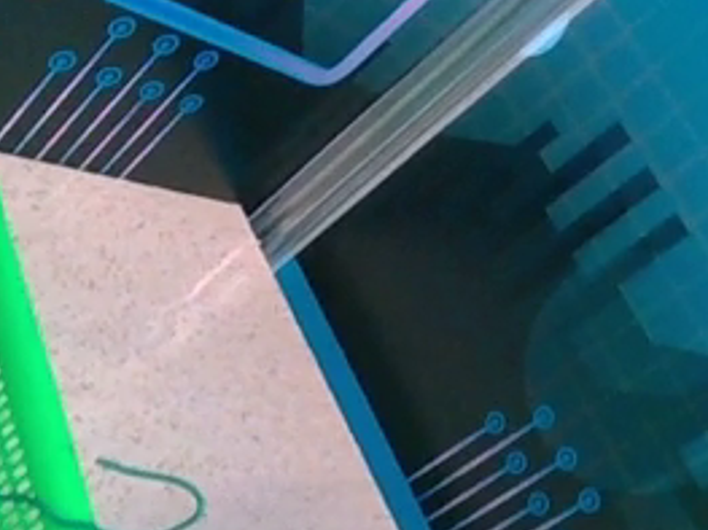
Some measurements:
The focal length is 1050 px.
I'd like the distance from the camera to the spot at column 593, row 442. In mm, please.
=> 772 mm
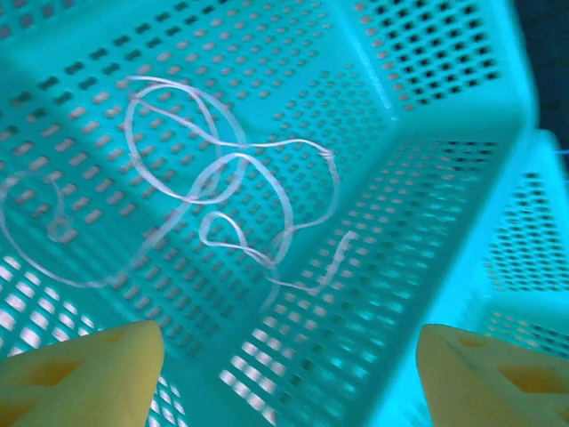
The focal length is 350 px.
I'd like the distance from the camera to the spot at column 279, row 91. In mm, please.
=> 253 mm
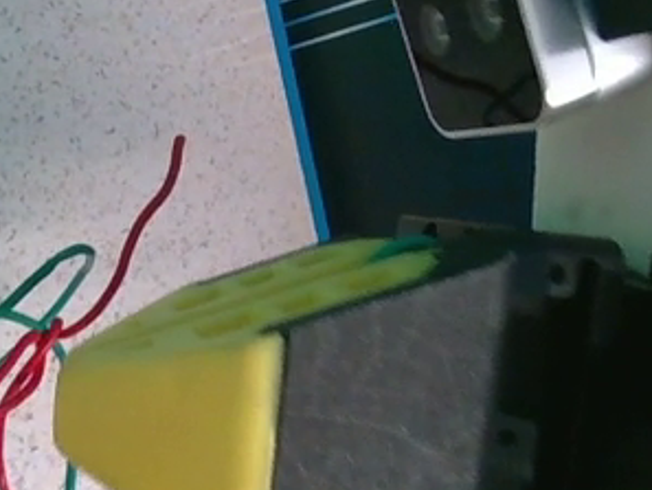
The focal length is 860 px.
I'd like the distance from the camera to the spot at column 374, row 104. In mm, please.
=> 653 mm
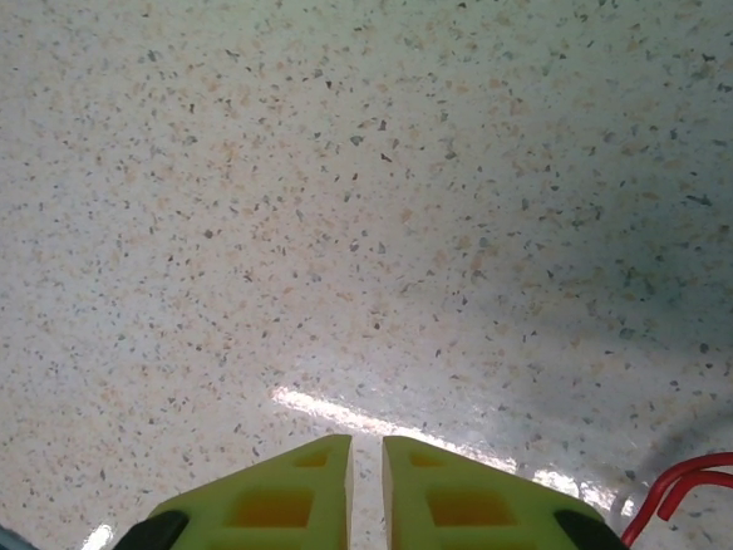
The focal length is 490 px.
I'd like the distance from the camera to the spot at column 295, row 406. In mm, please.
=> 181 mm
